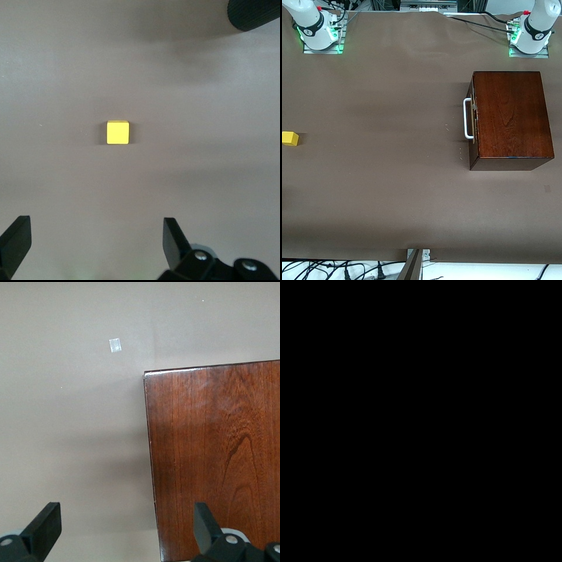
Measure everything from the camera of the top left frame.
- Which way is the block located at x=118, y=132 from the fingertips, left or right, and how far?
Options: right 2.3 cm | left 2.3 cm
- right 2.3 cm
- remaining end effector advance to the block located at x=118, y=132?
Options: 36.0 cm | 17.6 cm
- 36.0 cm
